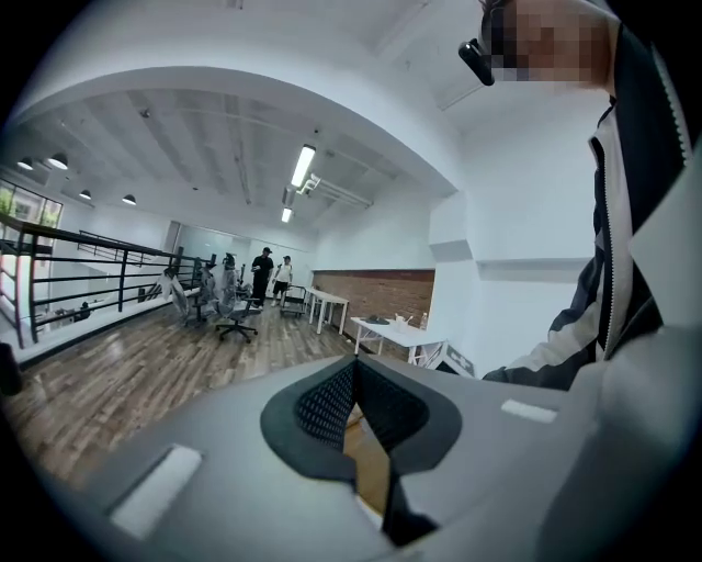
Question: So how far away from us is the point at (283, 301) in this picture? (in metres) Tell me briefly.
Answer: 4.0 m from the camera.

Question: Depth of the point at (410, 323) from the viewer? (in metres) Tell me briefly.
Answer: About 2.0 m.

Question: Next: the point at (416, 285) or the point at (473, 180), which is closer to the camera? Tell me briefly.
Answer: Looks like the point at (473, 180).

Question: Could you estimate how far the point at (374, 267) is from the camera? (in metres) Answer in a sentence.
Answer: It's roughly 2.8 m from the lens.

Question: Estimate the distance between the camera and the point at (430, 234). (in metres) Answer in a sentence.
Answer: The camera is 1.6 m from the point at (430, 234).

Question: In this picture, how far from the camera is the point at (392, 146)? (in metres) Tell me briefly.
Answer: 1.0 m, roughly.

